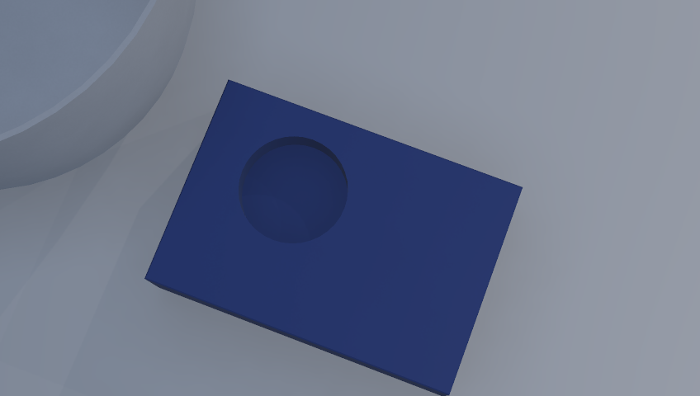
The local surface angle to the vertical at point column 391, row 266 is 90 degrees.
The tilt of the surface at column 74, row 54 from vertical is 90 degrees.
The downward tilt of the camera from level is 79 degrees.
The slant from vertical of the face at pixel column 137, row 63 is 1 degree.
